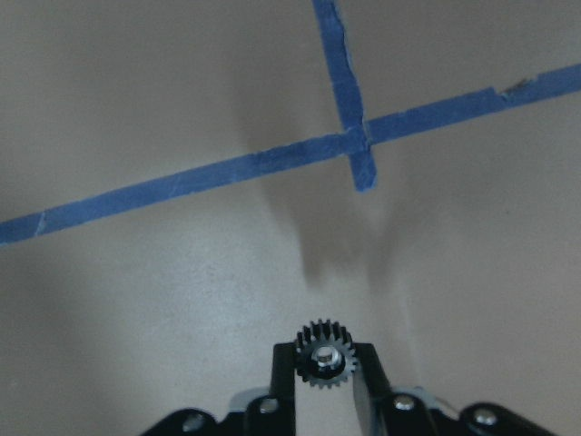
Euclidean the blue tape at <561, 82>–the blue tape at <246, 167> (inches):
5.0
